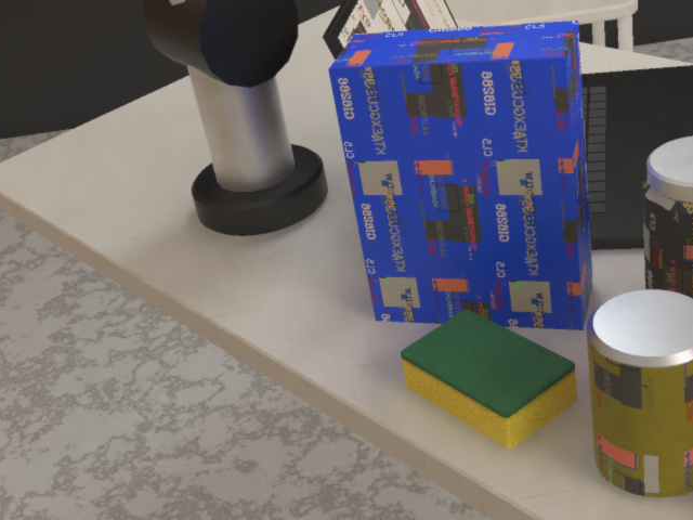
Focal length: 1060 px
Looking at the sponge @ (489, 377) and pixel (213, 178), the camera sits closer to the sponge @ (489, 377).
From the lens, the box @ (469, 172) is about 76.3 centimeters away.
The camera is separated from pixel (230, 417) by 197.5 centimeters.
